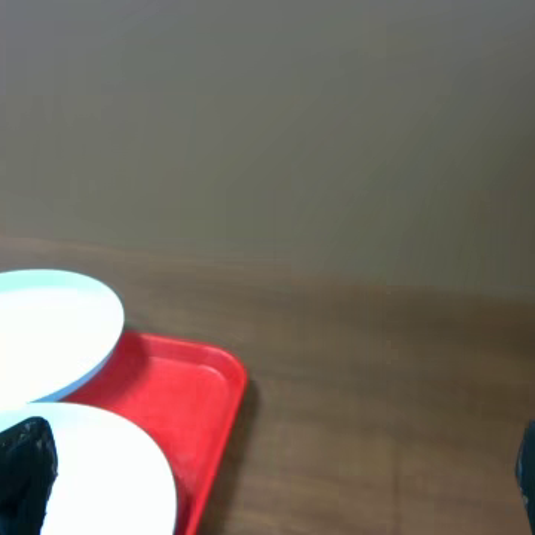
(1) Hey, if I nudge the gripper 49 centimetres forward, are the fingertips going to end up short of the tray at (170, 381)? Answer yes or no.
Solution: no
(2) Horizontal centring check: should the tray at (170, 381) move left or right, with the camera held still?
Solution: right
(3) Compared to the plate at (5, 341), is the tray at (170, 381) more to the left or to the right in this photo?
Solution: right
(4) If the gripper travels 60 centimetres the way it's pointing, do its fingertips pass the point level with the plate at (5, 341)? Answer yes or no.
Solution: yes
